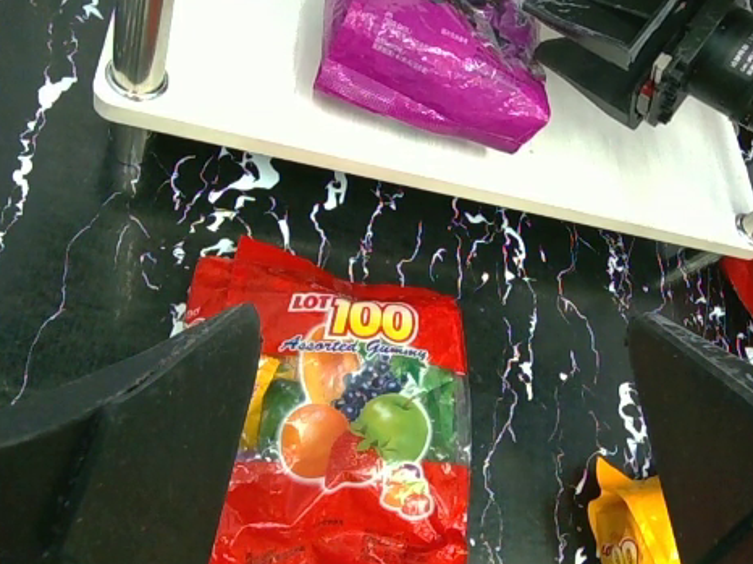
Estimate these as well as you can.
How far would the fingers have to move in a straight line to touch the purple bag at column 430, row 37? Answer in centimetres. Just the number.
23.7
